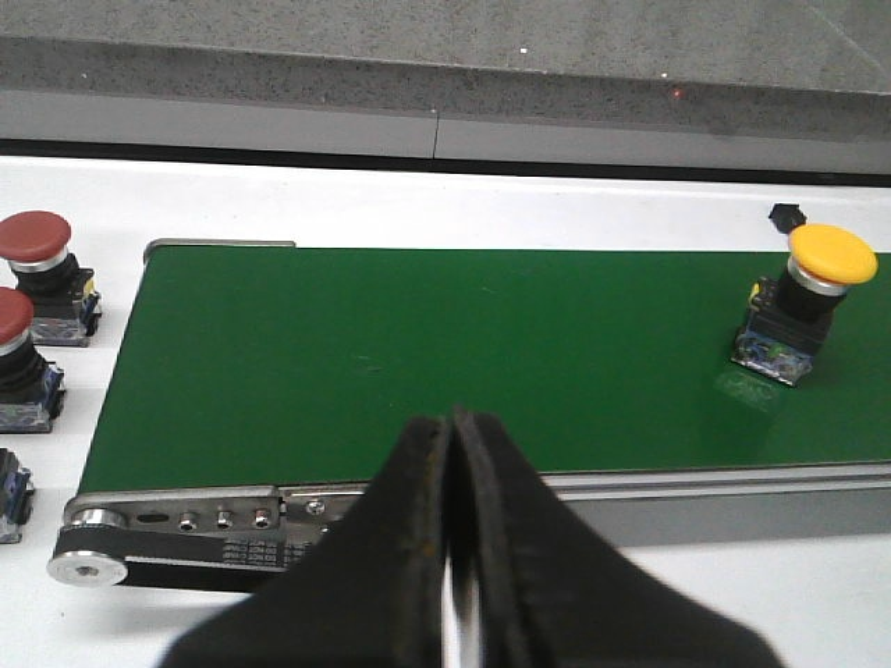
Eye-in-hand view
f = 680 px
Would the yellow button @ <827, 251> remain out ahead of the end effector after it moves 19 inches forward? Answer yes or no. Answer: no
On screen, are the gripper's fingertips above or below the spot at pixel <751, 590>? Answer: above
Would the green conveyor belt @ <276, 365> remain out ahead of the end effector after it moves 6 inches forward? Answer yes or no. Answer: yes
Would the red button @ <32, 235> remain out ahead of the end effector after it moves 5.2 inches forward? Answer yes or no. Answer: yes
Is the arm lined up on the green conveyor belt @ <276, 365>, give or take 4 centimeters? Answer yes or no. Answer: no
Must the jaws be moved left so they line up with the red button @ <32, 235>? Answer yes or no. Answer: yes
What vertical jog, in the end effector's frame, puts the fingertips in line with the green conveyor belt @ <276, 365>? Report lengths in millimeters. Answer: down by 69 millimeters
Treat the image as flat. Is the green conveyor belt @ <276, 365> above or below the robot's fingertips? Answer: above
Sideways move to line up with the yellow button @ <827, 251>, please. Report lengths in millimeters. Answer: right by 184 millimeters
